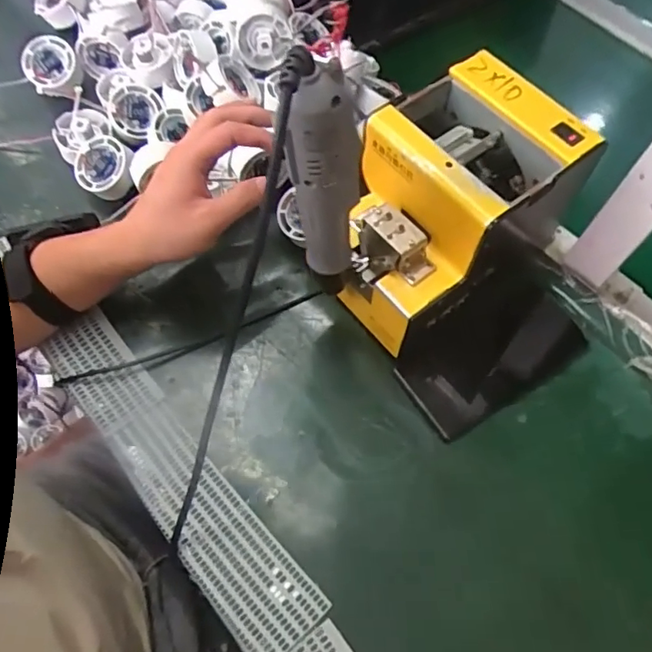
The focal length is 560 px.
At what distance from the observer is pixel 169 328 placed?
486mm

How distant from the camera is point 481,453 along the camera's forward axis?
44.1cm

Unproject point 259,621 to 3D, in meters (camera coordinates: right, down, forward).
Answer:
(-0.045, 0.200, 0.382)

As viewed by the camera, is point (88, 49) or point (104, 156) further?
point (88, 49)

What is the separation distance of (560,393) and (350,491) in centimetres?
19.4

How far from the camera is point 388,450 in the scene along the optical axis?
443 mm

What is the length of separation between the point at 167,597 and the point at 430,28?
709 mm

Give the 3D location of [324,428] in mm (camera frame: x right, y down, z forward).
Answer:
(-1, 82, 453)

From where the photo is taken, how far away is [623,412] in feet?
1.531

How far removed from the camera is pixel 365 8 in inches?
25.94

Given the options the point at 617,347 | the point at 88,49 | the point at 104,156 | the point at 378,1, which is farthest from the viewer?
the point at 378,1

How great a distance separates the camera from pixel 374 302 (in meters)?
0.444

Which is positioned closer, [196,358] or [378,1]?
[196,358]

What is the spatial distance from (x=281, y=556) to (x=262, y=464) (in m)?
0.067

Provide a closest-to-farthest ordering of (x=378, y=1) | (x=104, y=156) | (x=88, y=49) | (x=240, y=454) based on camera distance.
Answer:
(x=240, y=454)
(x=104, y=156)
(x=88, y=49)
(x=378, y=1)

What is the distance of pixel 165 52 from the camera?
1.941 ft

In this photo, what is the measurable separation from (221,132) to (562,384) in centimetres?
34.1

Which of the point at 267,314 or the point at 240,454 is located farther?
the point at 267,314

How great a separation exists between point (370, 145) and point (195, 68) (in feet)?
0.790

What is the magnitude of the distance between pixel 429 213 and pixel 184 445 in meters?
0.256

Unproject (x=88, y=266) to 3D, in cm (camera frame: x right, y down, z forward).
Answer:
(-17.9, -4.5, 42.6)

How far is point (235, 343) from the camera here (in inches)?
19.00

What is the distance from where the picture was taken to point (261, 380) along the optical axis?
0.467 meters
